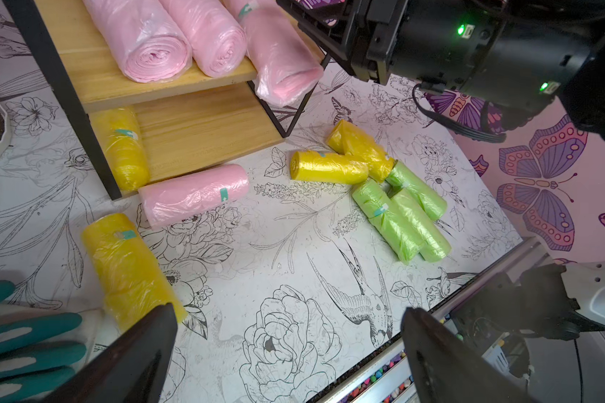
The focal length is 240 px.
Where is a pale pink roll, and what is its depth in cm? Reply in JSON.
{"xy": [147, 42], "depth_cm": 18.6}
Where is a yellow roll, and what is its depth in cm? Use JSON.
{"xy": [135, 285], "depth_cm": 25.2}
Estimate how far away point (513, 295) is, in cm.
41.4
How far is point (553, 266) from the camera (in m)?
0.37
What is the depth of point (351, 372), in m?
0.34
